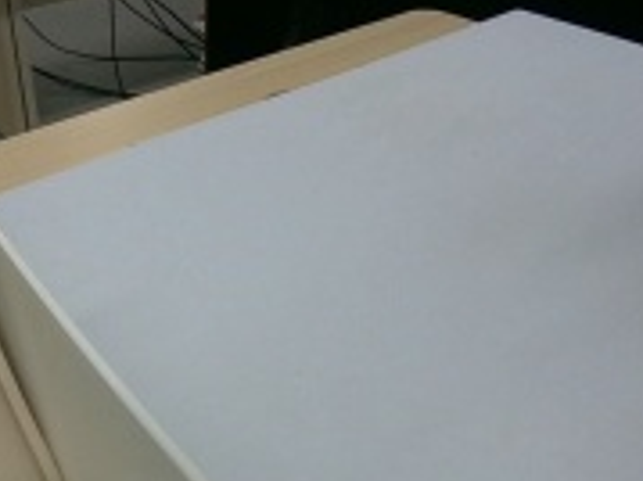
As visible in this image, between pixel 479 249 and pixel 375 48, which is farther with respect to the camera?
pixel 375 48

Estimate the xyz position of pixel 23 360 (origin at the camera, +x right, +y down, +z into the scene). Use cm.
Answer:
(-9.4, 3.8, 23.4)

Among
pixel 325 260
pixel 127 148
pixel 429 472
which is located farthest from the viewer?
pixel 127 148

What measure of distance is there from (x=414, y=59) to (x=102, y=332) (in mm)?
360

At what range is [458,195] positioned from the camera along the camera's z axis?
0.45 meters

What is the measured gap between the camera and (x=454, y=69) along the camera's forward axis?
58.5cm

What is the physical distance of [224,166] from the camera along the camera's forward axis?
17.83 inches

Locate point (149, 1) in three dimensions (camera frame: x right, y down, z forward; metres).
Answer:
(-0.412, -0.565, 1.830)

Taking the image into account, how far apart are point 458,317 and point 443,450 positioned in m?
0.08

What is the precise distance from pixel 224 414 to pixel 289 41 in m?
1.41

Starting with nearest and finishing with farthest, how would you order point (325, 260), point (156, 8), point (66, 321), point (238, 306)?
point (66, 321) < point (238, 306) < point (325, 260) < point (156, 8)

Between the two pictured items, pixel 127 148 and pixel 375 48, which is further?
pixel 375 48

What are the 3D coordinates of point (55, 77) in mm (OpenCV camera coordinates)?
(-710, -436, 2017)

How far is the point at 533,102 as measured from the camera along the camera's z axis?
54.6 centimetres

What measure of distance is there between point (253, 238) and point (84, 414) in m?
0.21

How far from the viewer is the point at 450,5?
1395 mm

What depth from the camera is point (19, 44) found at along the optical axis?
1.64m

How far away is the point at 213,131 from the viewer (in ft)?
1.60

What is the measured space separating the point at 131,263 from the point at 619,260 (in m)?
0.24

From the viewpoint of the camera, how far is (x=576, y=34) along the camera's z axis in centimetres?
65.1

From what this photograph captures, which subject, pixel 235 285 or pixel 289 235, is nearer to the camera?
pixel 235 285

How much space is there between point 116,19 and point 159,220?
5.652 ft

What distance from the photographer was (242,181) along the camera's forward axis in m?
0.44
